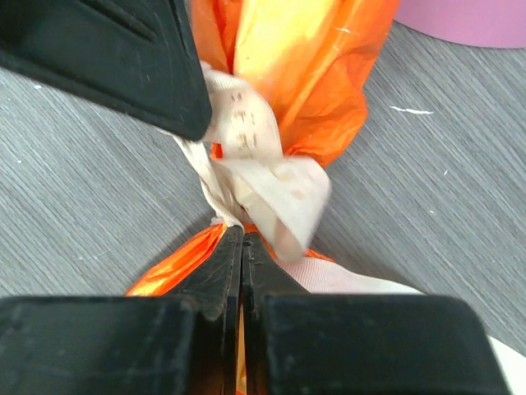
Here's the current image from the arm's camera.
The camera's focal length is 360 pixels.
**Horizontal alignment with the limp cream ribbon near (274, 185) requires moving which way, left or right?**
Hmm, right.

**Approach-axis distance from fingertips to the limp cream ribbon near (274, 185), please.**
Estimated 0.3 inches.

